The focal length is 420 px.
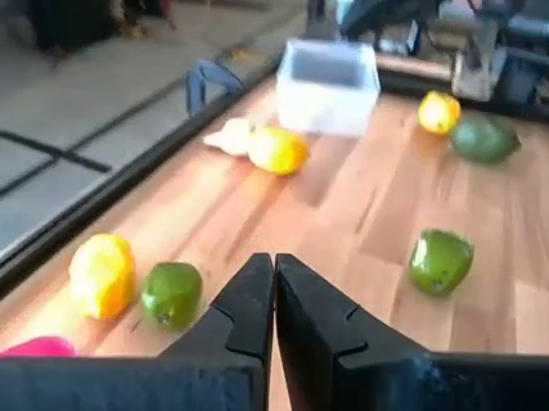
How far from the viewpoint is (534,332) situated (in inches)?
12.87

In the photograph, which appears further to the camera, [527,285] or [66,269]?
[527,285]

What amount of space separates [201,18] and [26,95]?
2168mm

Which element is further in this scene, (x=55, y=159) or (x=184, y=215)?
(x=55, y=159)

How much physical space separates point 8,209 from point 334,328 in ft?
6.468

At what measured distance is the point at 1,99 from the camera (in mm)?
2509

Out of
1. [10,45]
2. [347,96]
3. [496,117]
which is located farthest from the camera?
[10,45]

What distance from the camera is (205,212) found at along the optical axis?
40.9cm

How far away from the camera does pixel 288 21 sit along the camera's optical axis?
13.787 feet

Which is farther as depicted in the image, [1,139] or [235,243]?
[1,139]

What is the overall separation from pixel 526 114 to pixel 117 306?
1.976ft

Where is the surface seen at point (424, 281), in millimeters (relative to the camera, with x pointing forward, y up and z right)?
(336, -60, 116)

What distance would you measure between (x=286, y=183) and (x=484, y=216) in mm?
202

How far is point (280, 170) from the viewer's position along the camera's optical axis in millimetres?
457

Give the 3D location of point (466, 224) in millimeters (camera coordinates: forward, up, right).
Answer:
(425, -18, 186)

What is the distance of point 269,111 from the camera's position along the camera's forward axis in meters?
0.596

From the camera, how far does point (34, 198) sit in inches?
68.86

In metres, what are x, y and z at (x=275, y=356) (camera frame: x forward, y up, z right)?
(0.266, -0.096, 0.000)

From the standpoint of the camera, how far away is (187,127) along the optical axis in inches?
20.30

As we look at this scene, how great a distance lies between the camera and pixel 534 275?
37.4cm

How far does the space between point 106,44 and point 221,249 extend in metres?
3.667

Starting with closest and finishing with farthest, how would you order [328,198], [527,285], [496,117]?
1. [527,285]
2. [328,198]
3. [496,117]

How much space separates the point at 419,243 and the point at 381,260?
0.142 feet
